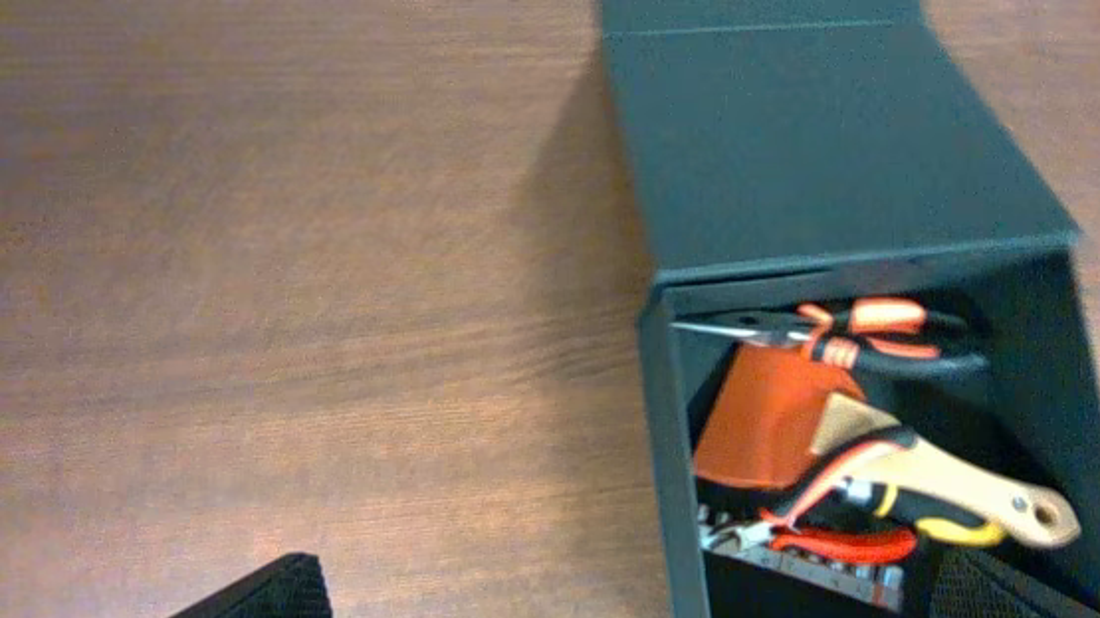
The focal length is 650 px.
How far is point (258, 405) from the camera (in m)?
0.33
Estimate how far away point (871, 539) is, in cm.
32.5
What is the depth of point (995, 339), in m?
0.34
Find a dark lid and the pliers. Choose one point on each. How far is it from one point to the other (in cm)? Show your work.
Dark lid: at (821, 149), depth: about 31.2 cm
Pliers: at (861, 337), depth: about 32.9 cm
Gap in the image plane: about 9.4 cm
Depth gap = 32.9 - 31.2 = 1.7 cm
Straight-line distance = sqrt(gap in the image plane^2 + depth gap^2) = sqrt(9.4^2 + 1.7^2) = 9.6 cm
